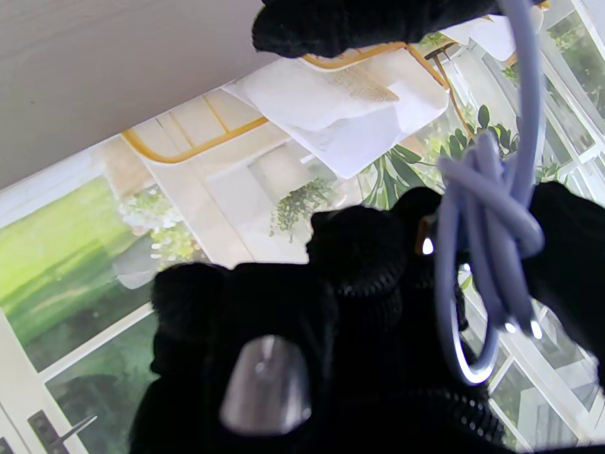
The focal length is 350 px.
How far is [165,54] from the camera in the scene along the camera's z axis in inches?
14.28

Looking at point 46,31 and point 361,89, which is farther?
point 361,89

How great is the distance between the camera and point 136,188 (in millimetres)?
453

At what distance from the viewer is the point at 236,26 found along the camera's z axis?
0.389 metres

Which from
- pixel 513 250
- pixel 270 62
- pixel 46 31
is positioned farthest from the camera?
pixel 270 62

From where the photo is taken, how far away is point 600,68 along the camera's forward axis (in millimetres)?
822

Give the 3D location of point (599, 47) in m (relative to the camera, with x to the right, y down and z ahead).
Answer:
(0.762, -0.462, 0.818)

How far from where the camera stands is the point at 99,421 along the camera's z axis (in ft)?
1.283

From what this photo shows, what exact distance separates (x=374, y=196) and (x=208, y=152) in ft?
0.864

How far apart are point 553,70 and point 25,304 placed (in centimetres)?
109.2

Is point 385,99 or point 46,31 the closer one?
point 46,31

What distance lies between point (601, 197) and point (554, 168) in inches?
5.88

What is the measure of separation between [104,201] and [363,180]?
364 millimetres

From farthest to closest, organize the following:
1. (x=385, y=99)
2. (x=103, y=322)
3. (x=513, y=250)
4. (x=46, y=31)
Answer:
(x=385, y=99) > (x=103, y=322) > (x=46, y=31) > (x=513, y=250)

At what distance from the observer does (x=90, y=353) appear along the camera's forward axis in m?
0.402

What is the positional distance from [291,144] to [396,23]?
15.93 inches

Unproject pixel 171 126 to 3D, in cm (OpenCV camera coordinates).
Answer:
(-17.8, -13.8, 48.4)

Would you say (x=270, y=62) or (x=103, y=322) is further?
(x=270, y=62)

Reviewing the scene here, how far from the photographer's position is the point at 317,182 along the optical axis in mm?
527

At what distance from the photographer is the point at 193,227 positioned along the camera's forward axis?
0.461 m

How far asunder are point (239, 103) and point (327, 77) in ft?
0.504

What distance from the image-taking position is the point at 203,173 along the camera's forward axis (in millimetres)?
480

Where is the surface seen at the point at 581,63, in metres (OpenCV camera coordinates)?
(0.710, -0.417, 0.815)
